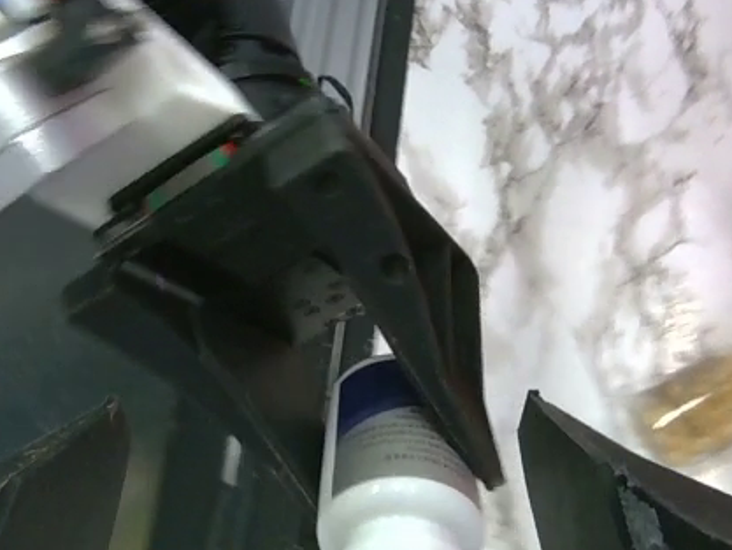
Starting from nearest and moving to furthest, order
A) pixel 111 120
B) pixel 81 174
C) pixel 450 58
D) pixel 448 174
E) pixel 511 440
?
1. pixel 111 120
2. pixel 81 174
3. pixel 511 440
4. pixel 448 174
5. pixel 450 58

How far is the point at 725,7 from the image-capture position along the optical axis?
0.545m

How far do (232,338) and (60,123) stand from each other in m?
0.101

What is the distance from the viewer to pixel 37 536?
0.335ft

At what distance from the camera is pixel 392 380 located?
0.734 feet

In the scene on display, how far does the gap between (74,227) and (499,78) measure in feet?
1.374

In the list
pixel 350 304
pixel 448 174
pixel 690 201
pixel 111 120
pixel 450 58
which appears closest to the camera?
pixel 111 120

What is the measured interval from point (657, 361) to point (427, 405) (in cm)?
28.7

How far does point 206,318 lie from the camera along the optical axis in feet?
0.708

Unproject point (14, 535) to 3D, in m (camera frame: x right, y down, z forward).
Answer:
(-0.051, 0.037, 0.095)

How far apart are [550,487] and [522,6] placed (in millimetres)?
565

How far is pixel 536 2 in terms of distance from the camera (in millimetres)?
609

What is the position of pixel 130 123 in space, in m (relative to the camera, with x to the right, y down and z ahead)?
(-0.056, -0.035, 0.164)

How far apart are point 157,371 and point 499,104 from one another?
437 mm

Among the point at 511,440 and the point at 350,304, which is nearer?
the point at 350,304

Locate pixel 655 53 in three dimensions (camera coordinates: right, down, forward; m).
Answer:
(0.223, -0.169, 0.547)

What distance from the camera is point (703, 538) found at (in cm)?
7.4

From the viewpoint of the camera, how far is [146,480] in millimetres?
517

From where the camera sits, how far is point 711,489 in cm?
9.2

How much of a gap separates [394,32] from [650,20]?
8.56 inches

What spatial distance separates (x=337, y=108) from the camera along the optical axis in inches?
6.80

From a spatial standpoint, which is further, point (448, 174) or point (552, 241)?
point (448, 174)

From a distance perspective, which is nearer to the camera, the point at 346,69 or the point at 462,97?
the point at 462,97
